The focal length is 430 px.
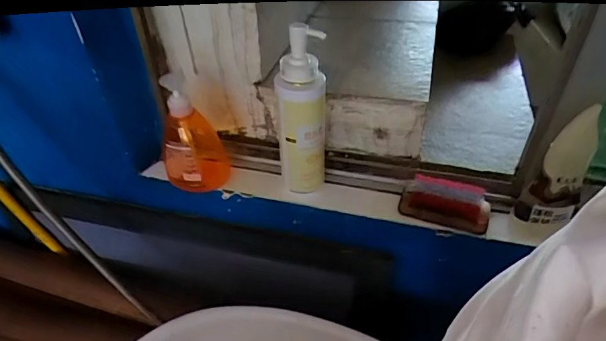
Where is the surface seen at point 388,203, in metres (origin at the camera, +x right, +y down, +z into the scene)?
(0.123, 0.047, 0.610)

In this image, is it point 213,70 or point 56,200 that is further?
point 56,200

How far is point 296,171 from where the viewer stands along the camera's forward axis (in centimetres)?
57.5

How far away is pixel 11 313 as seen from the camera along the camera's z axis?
0.79m

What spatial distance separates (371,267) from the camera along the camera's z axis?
631 millimetres

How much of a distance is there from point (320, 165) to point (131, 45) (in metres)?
0.31

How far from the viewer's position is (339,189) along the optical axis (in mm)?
634

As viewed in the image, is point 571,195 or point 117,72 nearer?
point 571,195

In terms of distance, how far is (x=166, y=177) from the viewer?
0.65 meters

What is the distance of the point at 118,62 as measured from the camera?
0.59 meters

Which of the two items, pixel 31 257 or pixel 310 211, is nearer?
pixel 310 211

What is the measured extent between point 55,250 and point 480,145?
883 millimetres

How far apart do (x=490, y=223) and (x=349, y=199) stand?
0.19 m

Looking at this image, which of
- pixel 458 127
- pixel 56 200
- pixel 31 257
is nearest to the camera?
pixel 56 200

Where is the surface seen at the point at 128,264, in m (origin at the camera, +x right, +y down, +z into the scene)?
(-0.330, 0.179, 0.806)

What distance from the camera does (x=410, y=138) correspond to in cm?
63.6

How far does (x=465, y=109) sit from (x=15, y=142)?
2.993 ft

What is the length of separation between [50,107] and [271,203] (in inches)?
14.20

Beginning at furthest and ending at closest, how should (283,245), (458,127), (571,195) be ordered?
(458,127) → (283,245) → (571,195)

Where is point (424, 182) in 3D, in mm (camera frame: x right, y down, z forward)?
(167, 16, 585)

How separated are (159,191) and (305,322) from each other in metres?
0.30

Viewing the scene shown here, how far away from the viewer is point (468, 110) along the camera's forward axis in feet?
3.28

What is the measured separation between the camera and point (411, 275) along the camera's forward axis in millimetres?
619
